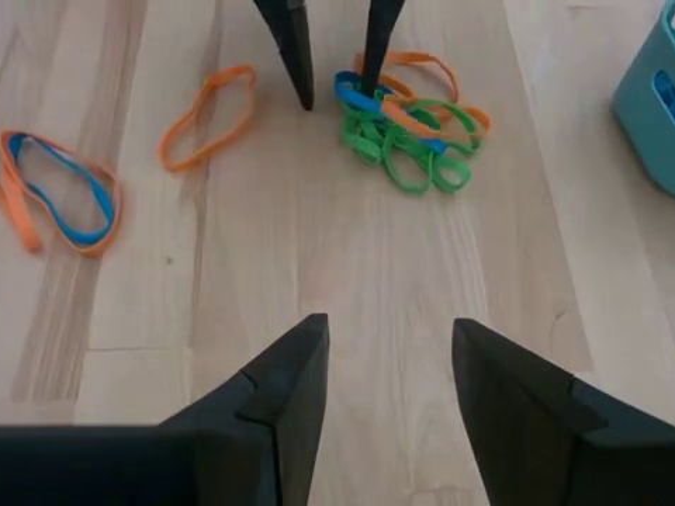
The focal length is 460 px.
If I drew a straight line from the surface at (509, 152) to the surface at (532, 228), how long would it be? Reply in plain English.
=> I get 4.9 cm.
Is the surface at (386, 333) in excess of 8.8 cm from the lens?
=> Yep.
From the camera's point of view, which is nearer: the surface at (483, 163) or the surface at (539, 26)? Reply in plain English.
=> The closer one is the surface at (483, 163).
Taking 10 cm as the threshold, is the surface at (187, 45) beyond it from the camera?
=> Yep.
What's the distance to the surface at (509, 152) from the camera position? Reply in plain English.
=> I'd say 25.9 cm.
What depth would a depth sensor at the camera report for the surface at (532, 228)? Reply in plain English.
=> Approximately 24.0 cm.
